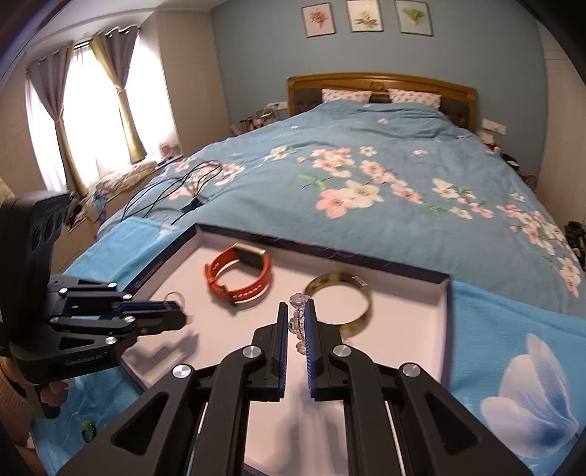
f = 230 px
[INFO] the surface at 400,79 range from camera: 131 centimeters
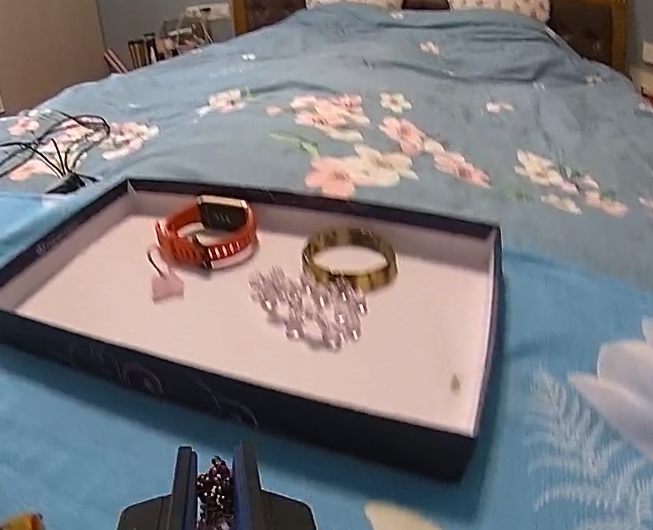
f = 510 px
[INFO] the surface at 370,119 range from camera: 84 centimeters
